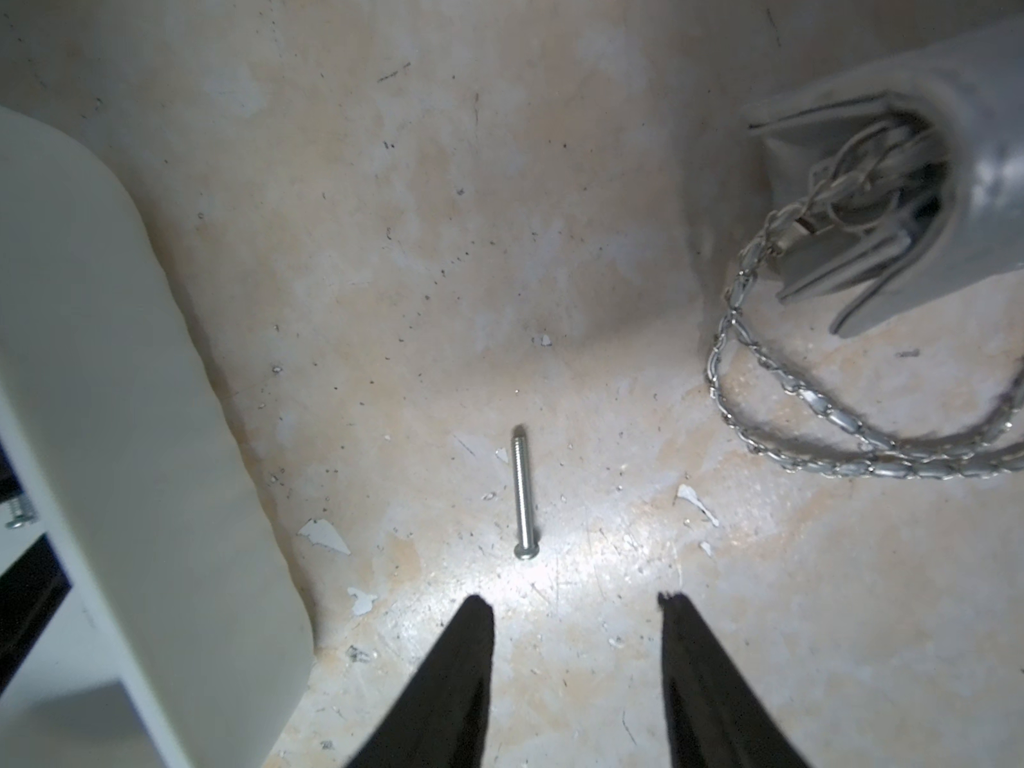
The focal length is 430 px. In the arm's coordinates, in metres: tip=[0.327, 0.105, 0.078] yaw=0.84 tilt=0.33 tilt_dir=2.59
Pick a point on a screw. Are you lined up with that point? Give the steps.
Screw: pixel (525, 506)
Going straight down, the gripper lands at: (565, 495)
Gap right in the image ≈ -0.015 m
Gap up in the image ≈ -0.004 m
Image right, in the arm's axes = (cos(yaw), sin(yaw)) = (cos(0.84), sin(0.84)) = (0.667, 0.745)
Image up, in the arm's axes = (-sin(yaw), cos(yaw)) = (-0.745, 0.667)
Move = gap right × image right + gap up × image up = -0.015 × (0.667, 0.745) + (-0.004) × (-0.745, 0.667) = (-0.007, -0.014) m
Target = tip + move = (0.327, 0.105) + (-0.007, -0.014) = (0.320, 0.091) m
Distance to move = √((-0.007)² + (-0.014)²) = 0.016 m
Lined up (within 0.02 m)? 0.016 < 0.02, so yes
